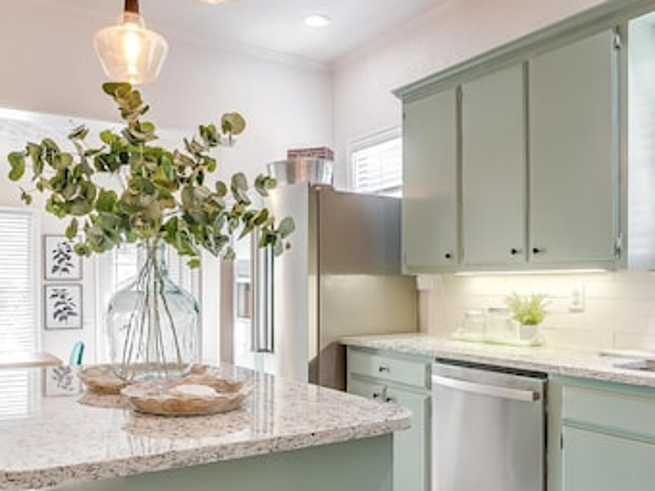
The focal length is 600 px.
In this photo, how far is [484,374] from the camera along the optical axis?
2.61m

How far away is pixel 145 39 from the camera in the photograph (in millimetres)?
2211

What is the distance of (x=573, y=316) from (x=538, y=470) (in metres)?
0.90

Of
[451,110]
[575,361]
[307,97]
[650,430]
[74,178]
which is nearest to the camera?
[74,178]

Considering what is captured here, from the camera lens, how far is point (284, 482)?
117 cm

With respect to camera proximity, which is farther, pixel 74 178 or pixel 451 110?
pixel 451 110

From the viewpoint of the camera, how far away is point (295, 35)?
165 inches

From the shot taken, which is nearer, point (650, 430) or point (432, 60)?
point (650, 430)

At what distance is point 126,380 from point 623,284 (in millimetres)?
2262

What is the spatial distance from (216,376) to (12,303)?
5.90m

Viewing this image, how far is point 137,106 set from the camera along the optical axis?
1.41 meters

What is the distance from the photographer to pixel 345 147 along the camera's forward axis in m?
4.61

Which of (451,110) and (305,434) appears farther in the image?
(451,110)

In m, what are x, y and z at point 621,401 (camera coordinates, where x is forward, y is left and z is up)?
(2.09, -1.05, -0.56)

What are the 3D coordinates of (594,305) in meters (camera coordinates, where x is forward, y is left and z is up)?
(2.87, -1.29, -0.29)

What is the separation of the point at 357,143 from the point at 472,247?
1645 mm

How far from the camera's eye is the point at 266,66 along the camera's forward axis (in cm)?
449

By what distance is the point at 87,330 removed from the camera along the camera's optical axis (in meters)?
6.90

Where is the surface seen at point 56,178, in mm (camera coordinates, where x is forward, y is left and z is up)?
(1351, 601, 146)

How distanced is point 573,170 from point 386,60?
1.97m

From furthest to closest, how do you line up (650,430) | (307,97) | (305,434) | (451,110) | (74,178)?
(307,97) → (451,110) → (650,430) → (74,178) → (305,434)

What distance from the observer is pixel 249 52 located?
440 cm
